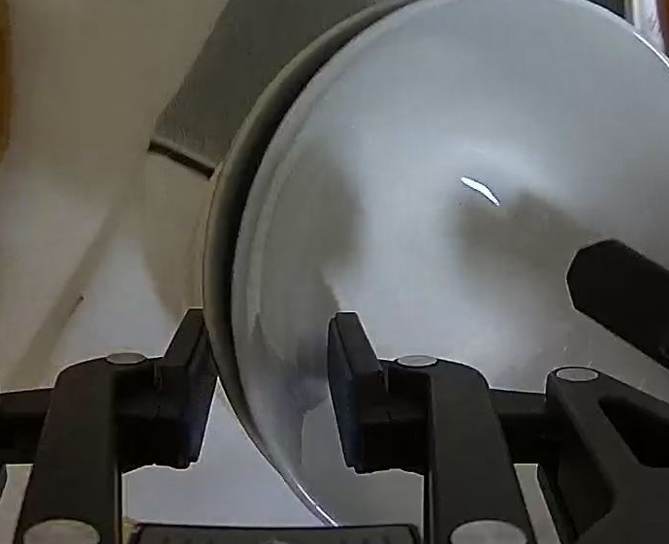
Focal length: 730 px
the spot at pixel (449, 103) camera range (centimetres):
14.9
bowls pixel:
(479, 169)
